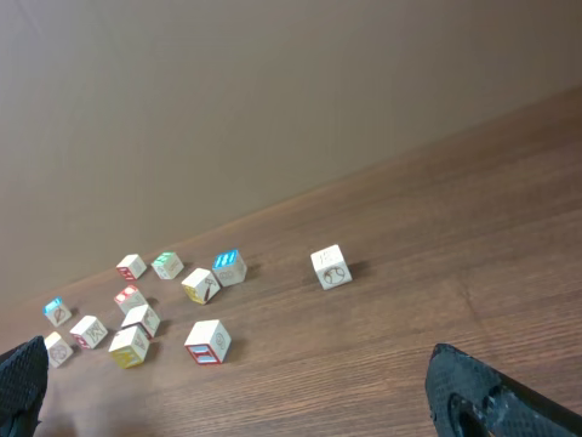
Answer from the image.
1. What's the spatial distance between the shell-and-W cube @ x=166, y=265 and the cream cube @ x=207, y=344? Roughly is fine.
9 inches
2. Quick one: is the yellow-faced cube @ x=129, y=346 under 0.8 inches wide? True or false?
false
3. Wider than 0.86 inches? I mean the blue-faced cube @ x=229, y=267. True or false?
true
